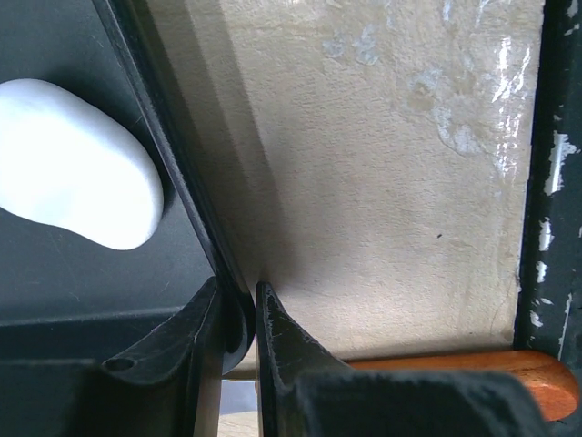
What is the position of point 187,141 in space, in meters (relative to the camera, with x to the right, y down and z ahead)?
(-0.033, -0.024, 0.121)

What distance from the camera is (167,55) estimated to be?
0.108 meters

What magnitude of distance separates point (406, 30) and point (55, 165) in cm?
10.8

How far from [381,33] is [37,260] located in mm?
157

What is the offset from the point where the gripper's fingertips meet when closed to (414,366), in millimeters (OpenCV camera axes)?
(66, 31, 4)

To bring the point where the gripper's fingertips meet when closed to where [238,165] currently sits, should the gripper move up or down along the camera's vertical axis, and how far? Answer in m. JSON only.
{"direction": "up", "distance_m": 0.042}

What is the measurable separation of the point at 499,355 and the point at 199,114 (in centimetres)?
13.2

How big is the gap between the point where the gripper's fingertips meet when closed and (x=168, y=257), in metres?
0.030

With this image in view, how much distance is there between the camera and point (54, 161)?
0.380ft

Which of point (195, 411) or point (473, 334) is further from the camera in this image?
point (473, 334)

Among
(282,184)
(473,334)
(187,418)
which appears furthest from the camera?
(473,334)

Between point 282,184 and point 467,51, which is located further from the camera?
point 282,184

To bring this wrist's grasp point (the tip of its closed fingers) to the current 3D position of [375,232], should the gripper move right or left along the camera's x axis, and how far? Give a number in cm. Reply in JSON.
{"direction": "right", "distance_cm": 4.6}

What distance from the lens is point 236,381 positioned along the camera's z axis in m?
0.175

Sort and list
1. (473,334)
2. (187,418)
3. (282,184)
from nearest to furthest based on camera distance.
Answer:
(187,418)
(282,184)
(473,334)

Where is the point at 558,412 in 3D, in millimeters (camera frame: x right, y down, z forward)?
(90, 66, 138)

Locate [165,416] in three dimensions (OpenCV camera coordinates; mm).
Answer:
(-17, 26, 50)

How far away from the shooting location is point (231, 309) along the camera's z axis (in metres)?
0.139

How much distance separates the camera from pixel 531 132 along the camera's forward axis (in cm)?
10.7

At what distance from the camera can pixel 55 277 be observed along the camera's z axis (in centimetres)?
16.2

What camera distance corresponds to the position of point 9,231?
15.2cm

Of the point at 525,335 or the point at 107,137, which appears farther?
the point at 525,335

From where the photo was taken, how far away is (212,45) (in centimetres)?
10.5

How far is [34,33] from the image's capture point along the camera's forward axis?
0.107m

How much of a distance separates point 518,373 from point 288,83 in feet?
0.394

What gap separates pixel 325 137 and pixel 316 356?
0.063 metres

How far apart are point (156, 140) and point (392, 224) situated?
7.9cm
